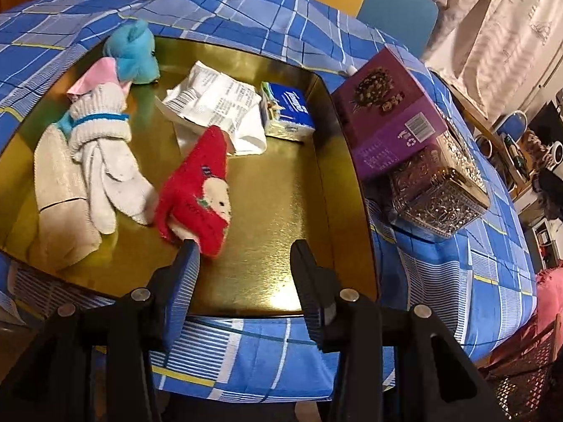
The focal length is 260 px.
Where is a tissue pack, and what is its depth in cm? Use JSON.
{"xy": [287, 113], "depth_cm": 26.3}
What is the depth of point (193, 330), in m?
0.15
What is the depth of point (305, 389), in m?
0.14
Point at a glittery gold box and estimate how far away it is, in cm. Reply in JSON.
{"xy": [437, 189], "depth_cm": 19.4}
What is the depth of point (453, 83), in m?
0.96
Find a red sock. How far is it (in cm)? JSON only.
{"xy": [199, 194], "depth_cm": 16.6}
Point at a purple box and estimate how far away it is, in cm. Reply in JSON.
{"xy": [387, 110], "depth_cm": 20.0}
